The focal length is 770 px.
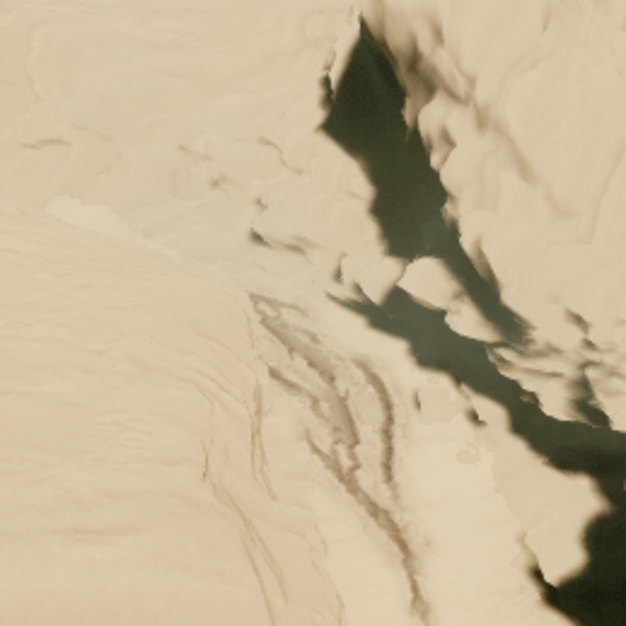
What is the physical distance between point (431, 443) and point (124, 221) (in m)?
17.3

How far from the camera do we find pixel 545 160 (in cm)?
2175

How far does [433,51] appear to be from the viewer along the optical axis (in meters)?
23.5

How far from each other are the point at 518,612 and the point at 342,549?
19.4ft

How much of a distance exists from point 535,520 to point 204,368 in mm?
14333

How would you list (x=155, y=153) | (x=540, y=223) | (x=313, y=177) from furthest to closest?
(x=155, y=153)
(x=313, y=177)
(x=540, y=223)

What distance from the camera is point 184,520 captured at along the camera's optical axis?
43.9 feet

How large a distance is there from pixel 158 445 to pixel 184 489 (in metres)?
1.00

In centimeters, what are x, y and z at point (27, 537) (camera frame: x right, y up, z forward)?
(-418, -337, 1211)

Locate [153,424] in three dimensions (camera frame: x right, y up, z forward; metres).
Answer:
(-2.86, -2.06, 14.71)

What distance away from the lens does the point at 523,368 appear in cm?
2497

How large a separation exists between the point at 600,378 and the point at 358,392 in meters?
9.50

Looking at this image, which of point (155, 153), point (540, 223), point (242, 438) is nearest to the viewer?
point (242, 438)

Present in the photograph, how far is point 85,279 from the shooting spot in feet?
60.9

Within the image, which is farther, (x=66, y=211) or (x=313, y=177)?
(x=66, y=211)

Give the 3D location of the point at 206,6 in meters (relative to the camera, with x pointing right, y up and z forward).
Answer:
(-4.81, 14.51, 37.51)

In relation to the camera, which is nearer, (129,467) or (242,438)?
(129,467)

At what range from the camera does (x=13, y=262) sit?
65.8ft

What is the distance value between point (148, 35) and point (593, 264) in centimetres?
2419

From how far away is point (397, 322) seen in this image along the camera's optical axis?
3069cm

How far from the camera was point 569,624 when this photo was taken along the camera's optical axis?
2308 cm

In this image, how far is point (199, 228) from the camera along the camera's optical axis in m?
35.1
